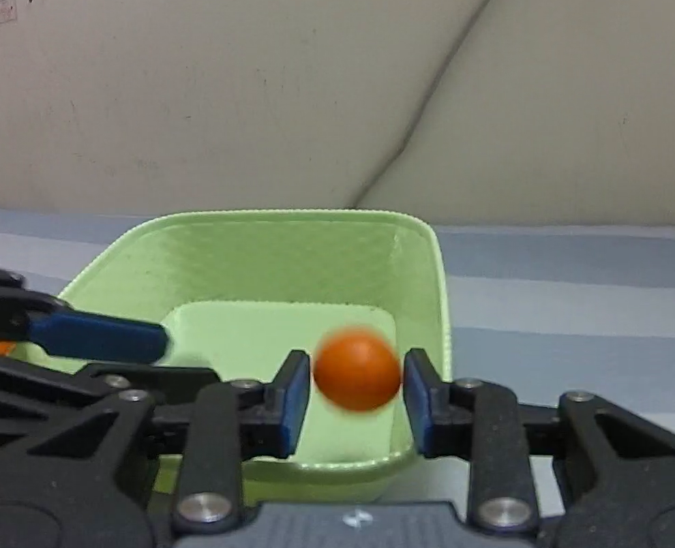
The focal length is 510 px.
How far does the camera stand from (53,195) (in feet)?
1.449

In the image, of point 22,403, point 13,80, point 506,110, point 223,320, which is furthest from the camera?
point 13,80

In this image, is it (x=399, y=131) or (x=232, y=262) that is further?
(x=399, y=131)

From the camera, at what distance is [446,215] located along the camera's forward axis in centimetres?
35.1

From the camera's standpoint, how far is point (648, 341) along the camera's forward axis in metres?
0.214

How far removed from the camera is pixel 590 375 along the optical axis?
201mm

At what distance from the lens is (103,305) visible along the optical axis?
22.4cm

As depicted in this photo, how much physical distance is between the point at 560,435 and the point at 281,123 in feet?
1.019

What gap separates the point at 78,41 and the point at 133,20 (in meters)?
0.063

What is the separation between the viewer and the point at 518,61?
284mm

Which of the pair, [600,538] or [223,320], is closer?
[600,538]

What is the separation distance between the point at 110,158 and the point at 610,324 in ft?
1.310

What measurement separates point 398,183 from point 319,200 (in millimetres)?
61

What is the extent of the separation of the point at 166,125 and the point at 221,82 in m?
0.062

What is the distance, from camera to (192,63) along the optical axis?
13.48 inches

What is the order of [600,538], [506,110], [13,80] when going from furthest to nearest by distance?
[13,80] → [506,110] → [600,538]

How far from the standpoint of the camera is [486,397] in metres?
0.092

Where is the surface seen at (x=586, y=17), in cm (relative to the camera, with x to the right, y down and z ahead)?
(15.3, -15.7, 25.7)

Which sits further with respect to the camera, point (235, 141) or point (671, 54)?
point (235, 141)

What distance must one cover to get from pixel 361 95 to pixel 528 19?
12.1 centimetres

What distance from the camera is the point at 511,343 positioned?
228mm

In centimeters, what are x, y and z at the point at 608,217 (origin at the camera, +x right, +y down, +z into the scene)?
(18.9, -3.8, 31.7)

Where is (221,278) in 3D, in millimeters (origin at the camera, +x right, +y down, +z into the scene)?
(-59, 3, 254)
